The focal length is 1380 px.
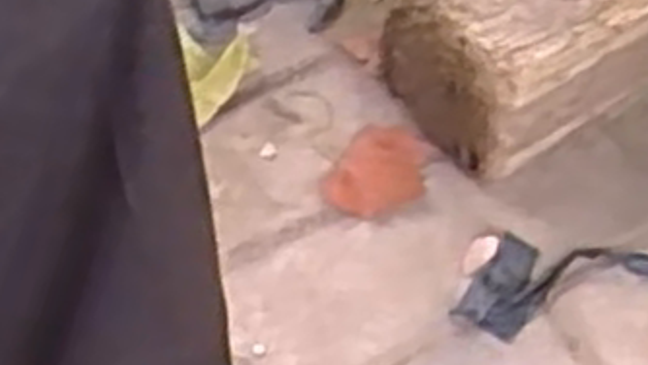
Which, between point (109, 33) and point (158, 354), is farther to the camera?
point (158, 354)

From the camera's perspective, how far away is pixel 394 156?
0.83 meters

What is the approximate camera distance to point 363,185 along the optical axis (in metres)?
0.81

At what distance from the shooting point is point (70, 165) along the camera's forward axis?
1.483ft

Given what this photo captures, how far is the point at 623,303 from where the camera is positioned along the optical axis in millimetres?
773

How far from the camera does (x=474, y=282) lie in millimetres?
777

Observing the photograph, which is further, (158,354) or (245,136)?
(245,136)

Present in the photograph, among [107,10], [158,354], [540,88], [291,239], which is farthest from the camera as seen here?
[291,239]

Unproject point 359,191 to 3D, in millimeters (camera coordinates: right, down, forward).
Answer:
(21, 5, 811)

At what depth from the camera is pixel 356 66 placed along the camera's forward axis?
862 mm

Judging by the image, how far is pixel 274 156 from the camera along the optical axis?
834mm

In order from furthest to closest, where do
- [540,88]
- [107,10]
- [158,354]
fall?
[540,88], [158,354], [107,10]

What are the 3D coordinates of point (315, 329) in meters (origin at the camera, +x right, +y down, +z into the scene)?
(-0.004, 0.081, 0.770)

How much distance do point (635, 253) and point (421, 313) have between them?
131 millimetres

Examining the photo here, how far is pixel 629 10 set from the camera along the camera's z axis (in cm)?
72.8

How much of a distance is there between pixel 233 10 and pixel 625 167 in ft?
0.88

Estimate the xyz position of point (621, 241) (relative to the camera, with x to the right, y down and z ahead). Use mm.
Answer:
(174, 35, 797)

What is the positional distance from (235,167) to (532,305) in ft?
0.64

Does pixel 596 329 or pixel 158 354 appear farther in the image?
pixel 596 329

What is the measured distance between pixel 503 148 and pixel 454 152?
0.06 m

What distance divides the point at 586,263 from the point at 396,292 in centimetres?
11.2

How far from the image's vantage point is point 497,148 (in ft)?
2.49
